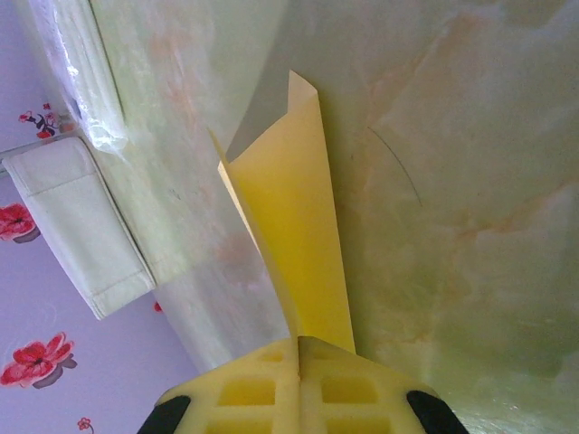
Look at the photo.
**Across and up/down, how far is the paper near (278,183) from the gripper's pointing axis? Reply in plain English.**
The alignment correction needed for the paper near (278,183) in the gripper's frame is 0.006 meters left and 0.039 meters up.

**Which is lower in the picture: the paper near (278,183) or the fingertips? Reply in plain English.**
The fingertips are lower in the picture.

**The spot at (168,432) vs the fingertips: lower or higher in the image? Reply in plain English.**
In the image, the spot at (168,432) appears lower than the fingertips.

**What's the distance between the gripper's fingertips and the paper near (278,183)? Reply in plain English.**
The paper near (278,183) lies roughly 0.047 meters from the fingertips.

